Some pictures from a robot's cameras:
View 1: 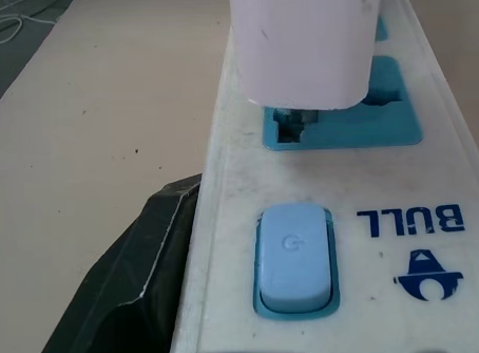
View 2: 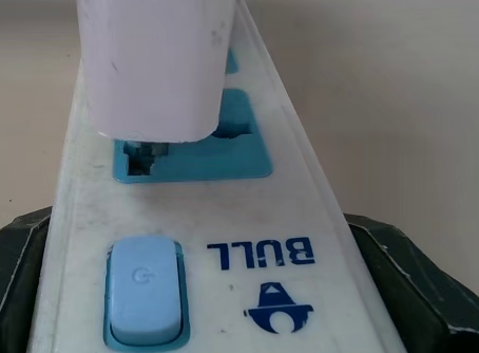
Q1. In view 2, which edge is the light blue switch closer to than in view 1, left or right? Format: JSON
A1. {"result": "left"}

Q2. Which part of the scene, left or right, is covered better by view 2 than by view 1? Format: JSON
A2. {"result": "right"}

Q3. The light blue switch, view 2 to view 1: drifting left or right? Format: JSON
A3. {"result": "right"}

